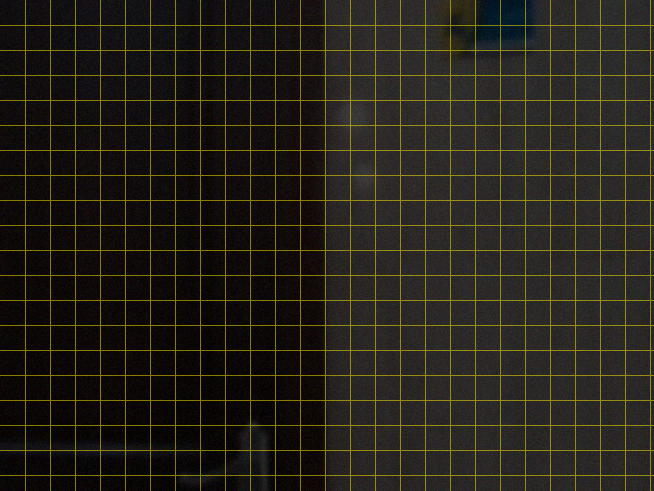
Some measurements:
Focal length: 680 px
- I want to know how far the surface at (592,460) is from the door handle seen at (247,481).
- 46.0 cm.
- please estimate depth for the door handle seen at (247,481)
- 96.3 cm.
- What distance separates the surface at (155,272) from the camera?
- 100.9 cm.
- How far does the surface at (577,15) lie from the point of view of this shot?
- 91.0 cm.
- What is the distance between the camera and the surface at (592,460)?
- 85.6 cm.
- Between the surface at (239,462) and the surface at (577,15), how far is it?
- 63.2 cm.
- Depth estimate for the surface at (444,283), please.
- 88.7 cm.
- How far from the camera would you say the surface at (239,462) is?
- 96.3 cm.
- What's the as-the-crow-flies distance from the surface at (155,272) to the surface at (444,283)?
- 42.6 cm.
